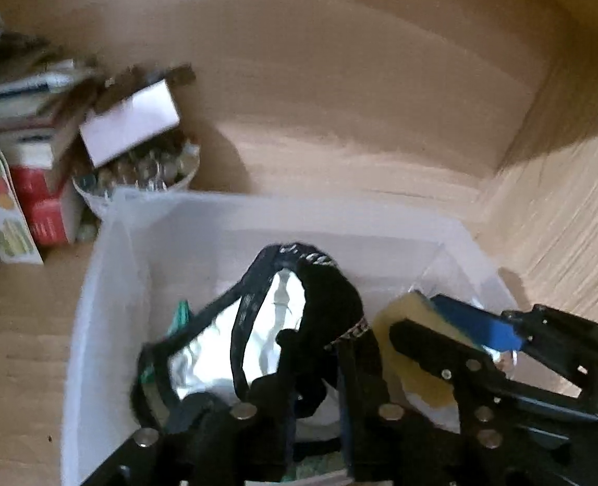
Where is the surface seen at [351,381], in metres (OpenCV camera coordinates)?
(0.015, 0.041, 0.087)

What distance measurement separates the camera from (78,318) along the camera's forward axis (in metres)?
0.101

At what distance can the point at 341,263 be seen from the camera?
0.243m

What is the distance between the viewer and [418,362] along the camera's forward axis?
132 millimetres

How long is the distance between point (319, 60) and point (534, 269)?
36.9 cm

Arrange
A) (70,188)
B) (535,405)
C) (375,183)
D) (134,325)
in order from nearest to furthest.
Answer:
(535,405)
(134,325)
(70,188)
(375,183)

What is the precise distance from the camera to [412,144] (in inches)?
14.07

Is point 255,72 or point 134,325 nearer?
point 134,325

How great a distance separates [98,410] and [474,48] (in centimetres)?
43.1

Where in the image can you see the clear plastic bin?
(112, 256)

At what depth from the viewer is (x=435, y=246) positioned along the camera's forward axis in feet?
0.829

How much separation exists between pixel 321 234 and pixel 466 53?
0.277m

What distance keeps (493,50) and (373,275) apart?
305 mm

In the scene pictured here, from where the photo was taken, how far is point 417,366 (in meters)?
0.140

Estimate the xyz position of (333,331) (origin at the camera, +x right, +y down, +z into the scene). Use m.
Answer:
(0.013, 0.034, 0.118)

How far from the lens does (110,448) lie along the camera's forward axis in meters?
0.086

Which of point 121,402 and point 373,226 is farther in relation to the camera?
point 373,226

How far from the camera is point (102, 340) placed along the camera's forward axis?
0.112 meters
